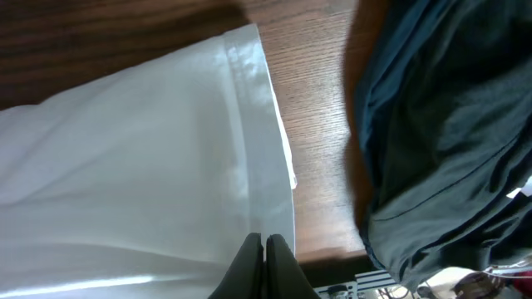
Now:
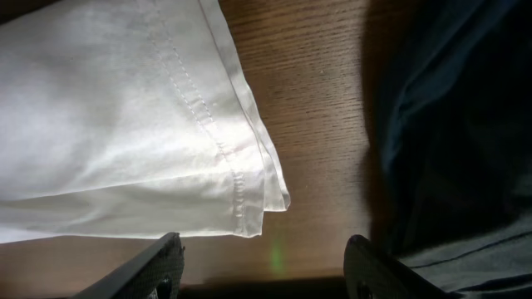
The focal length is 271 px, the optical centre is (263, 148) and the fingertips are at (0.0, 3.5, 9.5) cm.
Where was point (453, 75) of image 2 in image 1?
[397, 82]
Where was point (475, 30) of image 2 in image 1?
[404, 56]
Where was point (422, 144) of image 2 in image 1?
[384, 129]
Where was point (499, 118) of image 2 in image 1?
[424, 105]
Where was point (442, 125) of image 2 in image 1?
[395, 115]
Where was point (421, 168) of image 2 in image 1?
[385, 145]
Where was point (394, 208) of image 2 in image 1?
[370, 181]
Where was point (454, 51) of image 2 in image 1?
[395, 68]
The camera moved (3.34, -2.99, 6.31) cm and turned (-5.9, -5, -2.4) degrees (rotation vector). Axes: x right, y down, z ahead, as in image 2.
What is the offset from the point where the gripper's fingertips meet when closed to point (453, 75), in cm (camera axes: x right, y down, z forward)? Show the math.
Match in image 1: (397, 82)
Lens distortion: small
Without the rotation = (397, 82) rotated by (5.9, 5, 2.4) degrees = (436, 54)
Parallax in y = 54 - 75 = -21 px
Pixels from centre = 54 - 148 = -94 px
Depth = (focal length * move down - pixels from centre * move ahead) / parallax = (271 * (-2.99) - (-94) * 6.31) / (-21) = (-810.29 - (-593.14)) / (-21) = -217.15 / (-21) = 10.3 cm
Right of the camera = (x - centre x) * depth / focal length = (453 - 263) * 10.3 / 271 = 7.2 cm
Down from the camera = (y - centre y) * depth / focal length = (75 - 148) * 10.3 / 271 = -2.8 cm
From the fingertips = (right, down, depth) - fingertips = (7.2, -2.8, 10.3) - (0.0, 3.5, 9.5) = (7.2, -6.3, 0.8) cm
Between the fingers? no
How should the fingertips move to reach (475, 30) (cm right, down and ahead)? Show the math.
Match in image 1: (404, 56)
Lens distortion: small
Without the rotation = (404, 56) rotated by (5.9, 5, 2.4) degrees = (447, 25)
Parallax in x = 447 - 475 = -28 px
Pixels from centre = 447 - 263 = 184 px
Depth = (focal length * move right - pixels from centre * move ahead) / parallax = (271 * 3.34 - 184 * 6.31) / (-28) = (905.14 - 1161.04) / (-28) = -255.9 / (-28) = 9.1 cm
Right of the camera = (x - centre x) * depth / focal length = (475 - 263) * 9.1 / 271 = 7.1 cm
Down from the camera = (y - centre y) * depth / focal length = (30 - 148) * 9.1 / 271 = -4.0 cm
From the fingertips = (right, down, depth) - fingertips = (7.1, -4.0, 9.1) - (0.0, 3.5, 9.5) = (7.1, -7.5, -0.4) cm
Between the fingers? no
